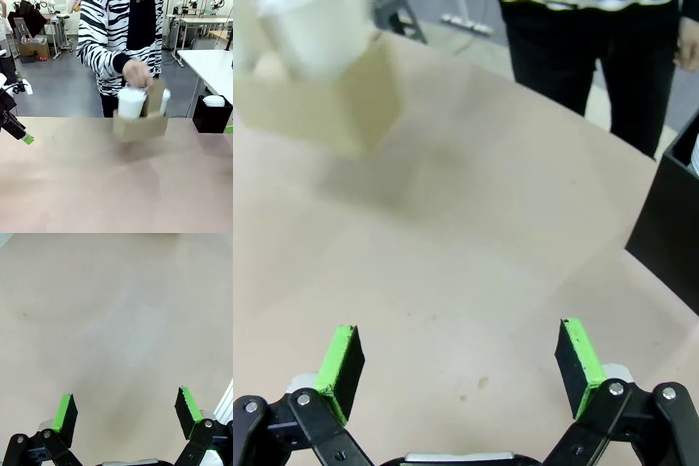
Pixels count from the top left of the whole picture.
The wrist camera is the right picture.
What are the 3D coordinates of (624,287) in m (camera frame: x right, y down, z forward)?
(0.152, 0.051, 0.315)

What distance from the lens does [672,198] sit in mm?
230

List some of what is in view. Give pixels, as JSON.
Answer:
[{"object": "carrier", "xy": [314, 97]}]

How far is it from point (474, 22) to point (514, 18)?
2.048m

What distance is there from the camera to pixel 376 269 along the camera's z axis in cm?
36.8

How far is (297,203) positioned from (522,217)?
29.5 cm

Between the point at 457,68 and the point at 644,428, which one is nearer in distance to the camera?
the point at 644,428

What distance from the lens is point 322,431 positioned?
2.99 inches

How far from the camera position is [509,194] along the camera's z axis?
388 mm

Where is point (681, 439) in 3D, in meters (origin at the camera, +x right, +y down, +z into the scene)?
(0.056, 0.051, 0.067)

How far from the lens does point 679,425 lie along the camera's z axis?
0.233 feet

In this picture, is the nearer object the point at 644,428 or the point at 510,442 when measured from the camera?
the point at 644,428

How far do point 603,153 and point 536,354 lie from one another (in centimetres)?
24.5

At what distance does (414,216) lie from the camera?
1.293 feet

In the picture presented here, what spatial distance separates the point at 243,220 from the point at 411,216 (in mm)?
264

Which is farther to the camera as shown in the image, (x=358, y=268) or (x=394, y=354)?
(x=358, y=268)

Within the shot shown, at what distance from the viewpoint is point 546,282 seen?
1.084ft

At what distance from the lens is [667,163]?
21.4 centimetres
